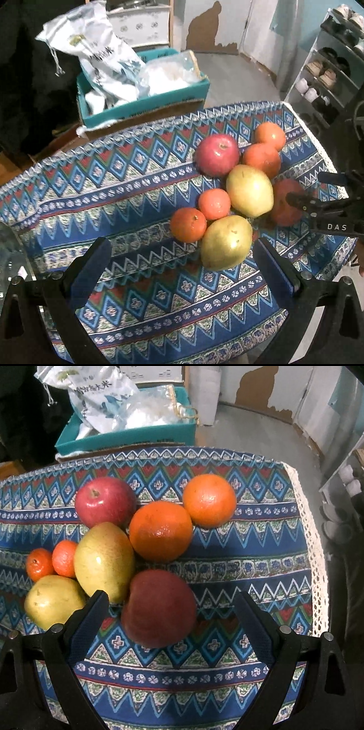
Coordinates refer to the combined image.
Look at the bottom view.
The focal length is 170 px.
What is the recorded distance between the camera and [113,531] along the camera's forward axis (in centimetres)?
15.3

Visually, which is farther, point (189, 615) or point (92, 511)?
point (92, 511)

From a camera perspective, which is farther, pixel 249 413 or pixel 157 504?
pixel 249 413

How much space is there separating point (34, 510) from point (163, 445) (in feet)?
1.002

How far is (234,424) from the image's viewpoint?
2.952ft

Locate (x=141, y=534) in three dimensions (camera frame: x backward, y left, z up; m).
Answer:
(-0.159, 0.038, 0.013)

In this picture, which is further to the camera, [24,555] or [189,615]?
[24,555]

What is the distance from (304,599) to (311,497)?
0.852 meters

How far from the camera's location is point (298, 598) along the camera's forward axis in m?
0.170

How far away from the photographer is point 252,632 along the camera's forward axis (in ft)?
0.273

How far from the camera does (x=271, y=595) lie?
17.7 centimetres

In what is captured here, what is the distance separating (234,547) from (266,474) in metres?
0.130

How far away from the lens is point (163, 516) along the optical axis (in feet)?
0.524

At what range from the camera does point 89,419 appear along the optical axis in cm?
31.1

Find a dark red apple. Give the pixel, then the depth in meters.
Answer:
(159, 608), 0.121 meters

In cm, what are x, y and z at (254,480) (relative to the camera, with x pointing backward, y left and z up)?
(-22.6, -10.8, 9.8)

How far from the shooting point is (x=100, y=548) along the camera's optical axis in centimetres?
13.5

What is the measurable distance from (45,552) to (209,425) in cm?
108.3
